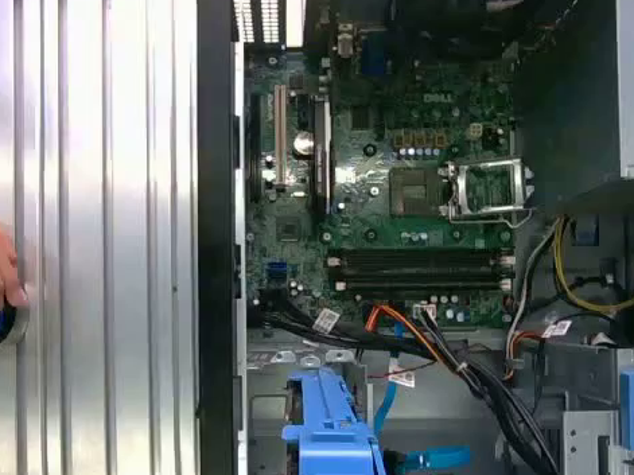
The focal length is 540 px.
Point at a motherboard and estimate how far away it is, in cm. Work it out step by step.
Location: (365, 144)
Opposite edges: (380, 61), (380, 300)
Size in the image = 300 - 61 = 239 px
Physical size ≈ 21.1 cm
Distance from the camera = focal length * physical size / size in the image = 540 * 21.1 / 239 = 47.7 cm
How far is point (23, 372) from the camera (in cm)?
48.0
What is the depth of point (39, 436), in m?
0.477
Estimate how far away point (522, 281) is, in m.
0.470
